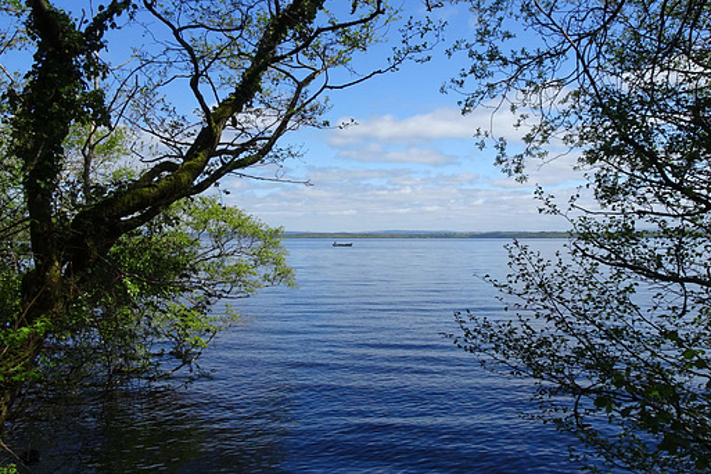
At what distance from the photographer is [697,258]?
28.9 ft

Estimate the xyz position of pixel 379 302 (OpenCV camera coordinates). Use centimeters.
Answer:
(217, 604, 4832)

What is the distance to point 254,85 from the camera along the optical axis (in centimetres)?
1202

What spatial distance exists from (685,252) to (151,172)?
10.3m

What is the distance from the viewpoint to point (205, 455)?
50.3ft

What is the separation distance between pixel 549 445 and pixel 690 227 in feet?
31.4

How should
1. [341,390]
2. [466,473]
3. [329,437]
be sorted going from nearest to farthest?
[466,473] → [329,437] → [341,390]

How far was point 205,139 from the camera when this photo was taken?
11.7 m

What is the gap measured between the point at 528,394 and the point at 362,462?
343 inches

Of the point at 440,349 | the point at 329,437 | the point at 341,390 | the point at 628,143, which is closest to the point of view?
the point at 628,143

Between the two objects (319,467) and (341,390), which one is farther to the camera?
(341,390)

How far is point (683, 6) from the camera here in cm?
895

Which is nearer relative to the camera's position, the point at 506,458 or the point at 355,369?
the point at 506,458

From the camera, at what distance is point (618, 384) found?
5.77m

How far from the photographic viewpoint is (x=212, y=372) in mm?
24788

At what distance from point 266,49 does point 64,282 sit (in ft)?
21.3

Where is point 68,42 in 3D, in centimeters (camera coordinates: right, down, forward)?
(-526, -357, 951)

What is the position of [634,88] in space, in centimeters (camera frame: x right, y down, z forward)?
(441, -236, 821)

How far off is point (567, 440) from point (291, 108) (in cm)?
1274

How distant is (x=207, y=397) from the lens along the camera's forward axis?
21.2 metres

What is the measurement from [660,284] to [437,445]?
9210 millimetres

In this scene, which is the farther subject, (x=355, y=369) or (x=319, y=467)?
(x=355, y=369)

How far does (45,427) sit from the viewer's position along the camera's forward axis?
1594cm
